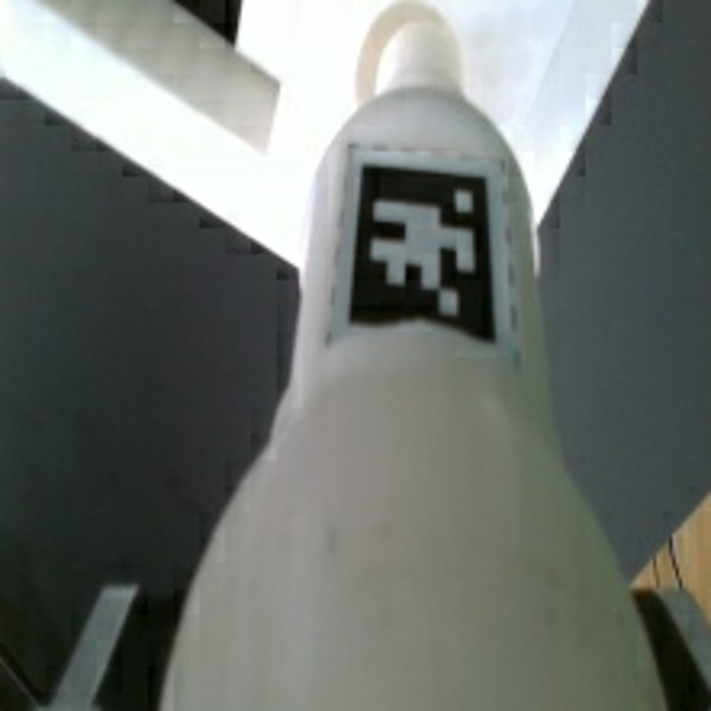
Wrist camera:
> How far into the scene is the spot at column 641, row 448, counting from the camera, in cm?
26.1 centimetres, roughly.
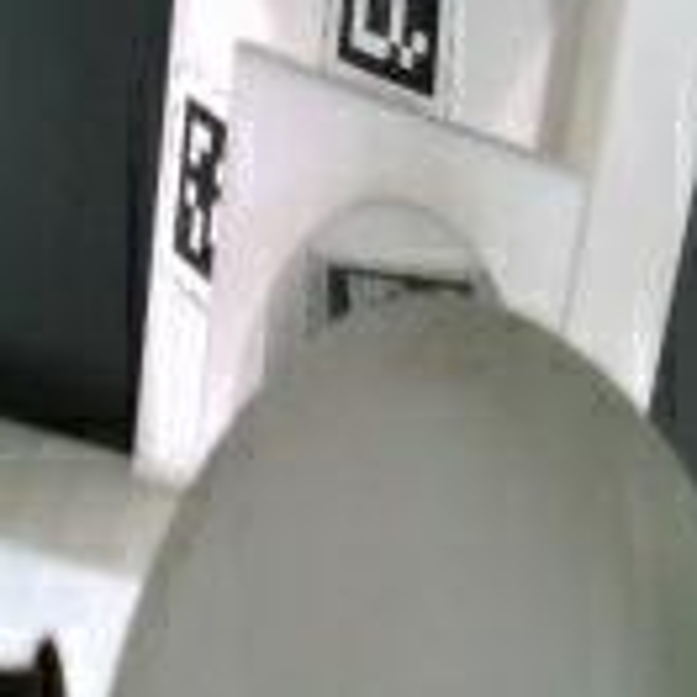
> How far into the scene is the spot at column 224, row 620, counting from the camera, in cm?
6.2 centimetres, roughly.
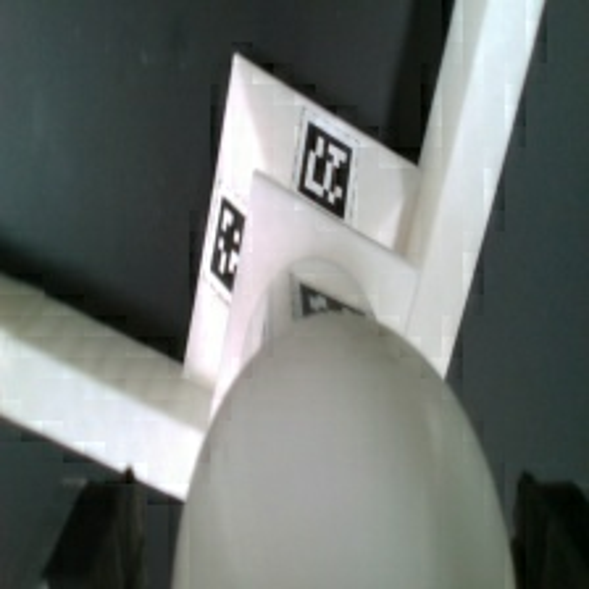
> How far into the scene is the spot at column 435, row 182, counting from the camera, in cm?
17.0 centimetres, roughly.
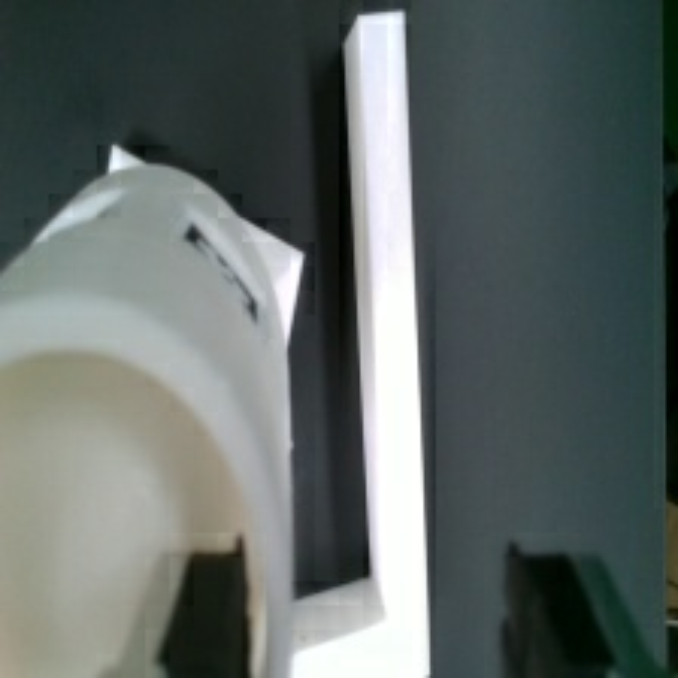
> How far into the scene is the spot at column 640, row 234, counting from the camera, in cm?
26.8 centimetres, roughly.
